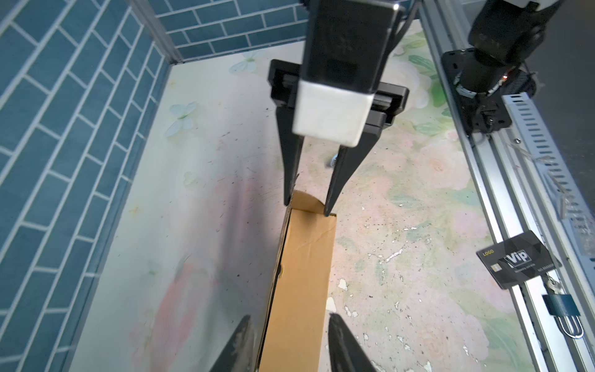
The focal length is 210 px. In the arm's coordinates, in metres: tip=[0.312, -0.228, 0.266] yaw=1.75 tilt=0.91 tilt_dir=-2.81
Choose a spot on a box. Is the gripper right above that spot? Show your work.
Box: pixel (294, 324)
Spot straight below the gripper: (308, 315)
Error right in the image ≈ -0.011 m
Error up in the image ≈ -0.006 m
Image right, in the arm's axes = (cos(yaw), sin(yaw)) = (cos(1.75), sin(1.75)) = (-0.178, 0.984)
Image up, in the arm's axes = (-sin(yaw), cos(yaw)) = (-0.984, -0.178)
Move = error right × image right + error up × image up = -0.011 × (-0.178, 0.984) + (-0.006) × (-0.984, -0.178) = (0.008, -0.010) m
Target = tip + move = (0.312, -0.228) + (0.008, -0.010) = (0.320, -0.238) m
Length of the move = √(0.008² + (-0.010)²) = 0.013 m
Lined up (within 0.02 m)? 0.013 < 0.02, so yes
